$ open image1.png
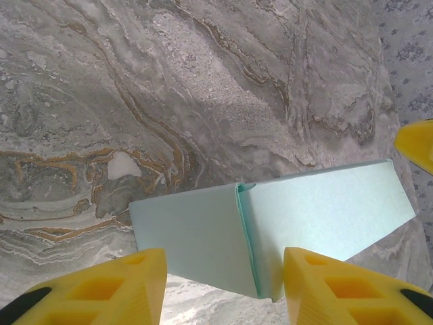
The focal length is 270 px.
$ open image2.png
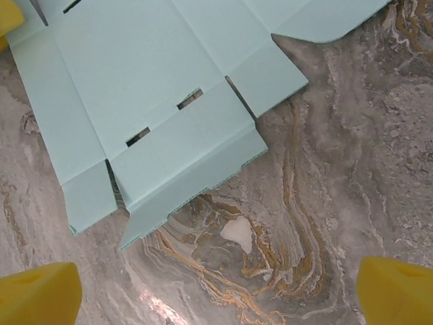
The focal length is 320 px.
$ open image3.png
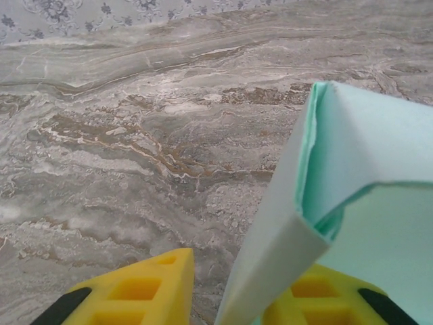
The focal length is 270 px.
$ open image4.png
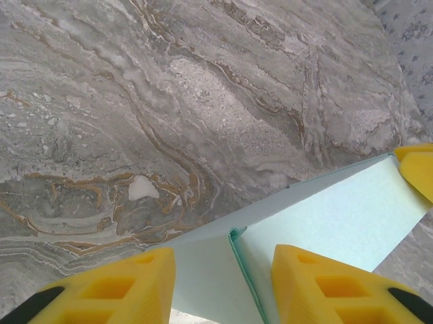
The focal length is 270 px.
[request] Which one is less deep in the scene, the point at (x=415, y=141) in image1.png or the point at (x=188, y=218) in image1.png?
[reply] the point at (x=188, y=218) in image1.png
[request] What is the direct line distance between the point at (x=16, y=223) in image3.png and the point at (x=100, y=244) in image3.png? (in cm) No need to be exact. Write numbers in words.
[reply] six centimetres
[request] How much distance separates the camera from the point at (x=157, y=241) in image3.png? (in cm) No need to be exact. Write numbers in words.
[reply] sixteen centimetres
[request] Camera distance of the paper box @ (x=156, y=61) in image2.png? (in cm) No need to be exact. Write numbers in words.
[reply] twenty-four centimetres
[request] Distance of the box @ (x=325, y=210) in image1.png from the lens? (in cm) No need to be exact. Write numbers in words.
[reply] twelve centimetres
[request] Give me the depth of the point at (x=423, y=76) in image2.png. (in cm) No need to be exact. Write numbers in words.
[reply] seventeen centimetres
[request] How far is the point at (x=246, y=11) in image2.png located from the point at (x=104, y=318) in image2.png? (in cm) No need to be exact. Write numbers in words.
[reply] twenty-three centimetres
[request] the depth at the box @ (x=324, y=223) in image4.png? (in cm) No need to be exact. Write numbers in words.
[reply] twelve centimetres
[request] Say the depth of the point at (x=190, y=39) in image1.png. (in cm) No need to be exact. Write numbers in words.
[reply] twenty-two centimetres
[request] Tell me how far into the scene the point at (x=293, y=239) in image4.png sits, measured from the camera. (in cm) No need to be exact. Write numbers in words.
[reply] eleven centimetres
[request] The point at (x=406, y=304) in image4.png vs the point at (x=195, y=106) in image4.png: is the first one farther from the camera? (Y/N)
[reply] N
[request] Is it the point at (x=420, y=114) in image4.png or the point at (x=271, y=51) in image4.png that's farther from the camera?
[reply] the point at (x=420, y=114) in image4.png
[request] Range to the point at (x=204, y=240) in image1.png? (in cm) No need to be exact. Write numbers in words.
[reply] eleven centimetres
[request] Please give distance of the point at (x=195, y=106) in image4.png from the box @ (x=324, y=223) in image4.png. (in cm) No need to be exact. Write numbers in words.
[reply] fifteen centimetres
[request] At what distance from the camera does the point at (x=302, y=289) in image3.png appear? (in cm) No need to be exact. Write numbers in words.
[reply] seven centimetres
